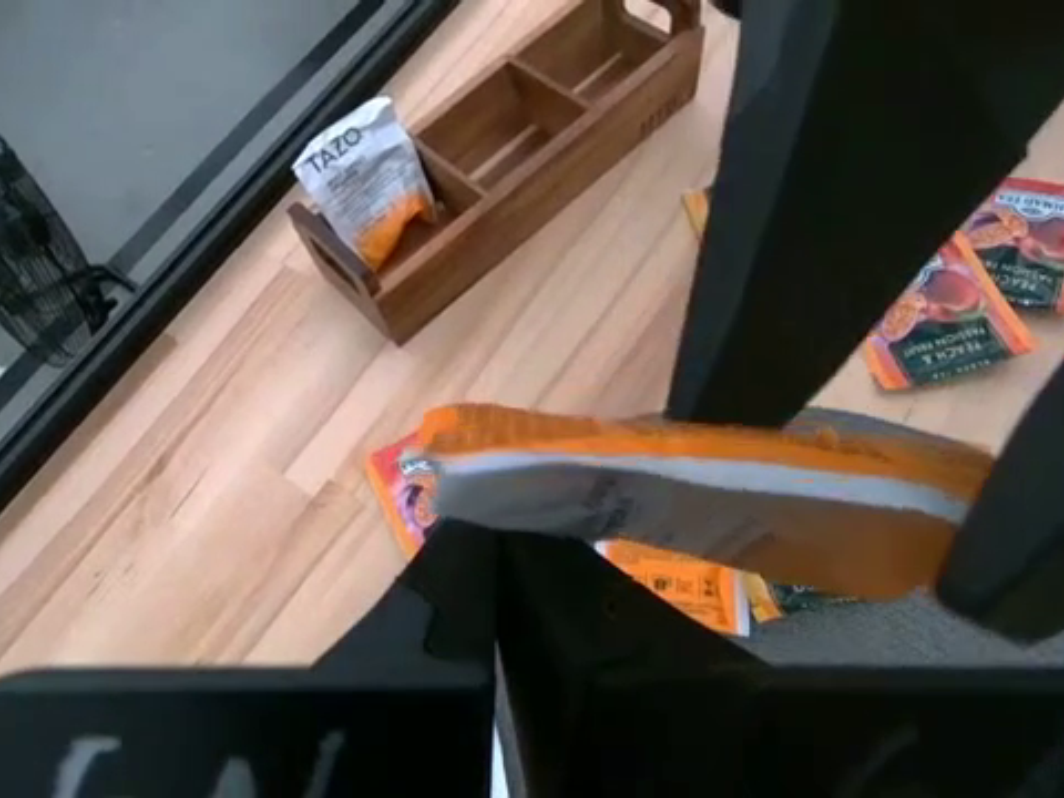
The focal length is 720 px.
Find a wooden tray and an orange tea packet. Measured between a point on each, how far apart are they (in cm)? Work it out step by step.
Wooden tray: pixel (495, 154), depth ~ 43.9 cm
Orange tea packet: pixel (947, 331), depth ~ 33.6 cm
Difference in the image plane ~ 23.7 cm
Depth difference = 43.9 - 33.6 = 10.3 cm
Straight-line distance = sqrt(difference in the image plane**2 + depth difference**2) = sqrt(23.7**2 + 10.3**2) = 25.8 cm
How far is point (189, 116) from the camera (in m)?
1.863
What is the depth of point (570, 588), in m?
0.073
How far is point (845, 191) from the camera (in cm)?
8.0
